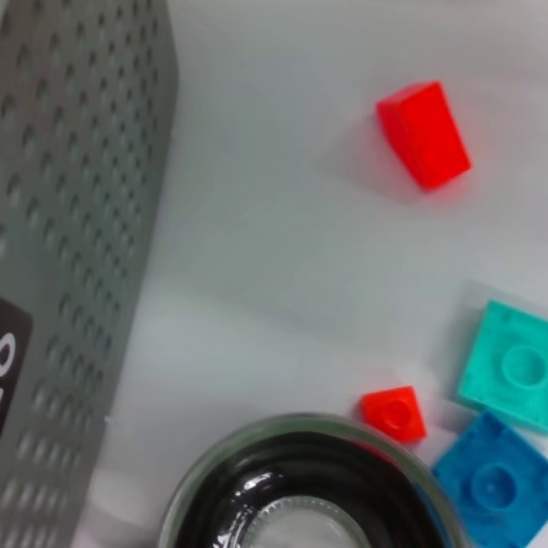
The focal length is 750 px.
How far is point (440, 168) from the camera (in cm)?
24.6
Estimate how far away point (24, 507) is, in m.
0.17
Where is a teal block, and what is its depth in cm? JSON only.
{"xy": [525, 372], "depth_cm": 22.4}
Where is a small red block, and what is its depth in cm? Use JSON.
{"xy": [390, 411], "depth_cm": 22.2}
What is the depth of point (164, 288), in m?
0.25
